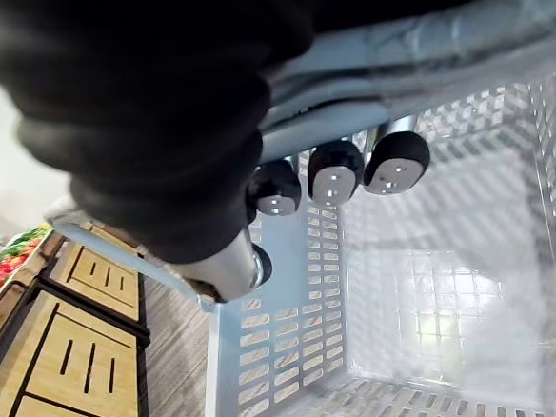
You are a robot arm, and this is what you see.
### I'd like the distance from the camera to point column 258, row 340. Report lengths in cm. Digits only.
22.7

### i need the depth for point column 254, row 246
Report lengths in cm. Digits only.
12.4

### depth of point column 423, row 321
Report lengths in cm. Digits only.
28.8

### What's the z-distance of point column 442, row 179 from the camera (cm)? Digits only.
29.2

